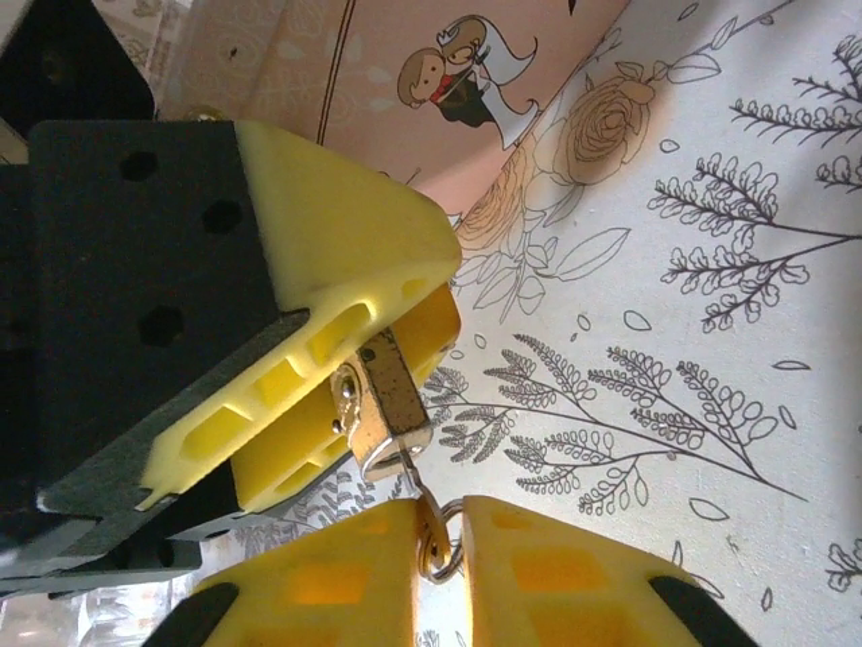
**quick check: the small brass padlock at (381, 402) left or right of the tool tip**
Left

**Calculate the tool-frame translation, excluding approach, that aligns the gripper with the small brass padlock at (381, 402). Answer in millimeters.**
Left by 10 mm, up by 22 mm

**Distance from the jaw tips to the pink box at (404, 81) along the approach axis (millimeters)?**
68 mm

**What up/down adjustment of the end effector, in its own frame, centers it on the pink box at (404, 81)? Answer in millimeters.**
Up by 71 mm

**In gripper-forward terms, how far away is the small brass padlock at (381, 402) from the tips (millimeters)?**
6 mm

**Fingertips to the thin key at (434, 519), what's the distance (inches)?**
0.1 in

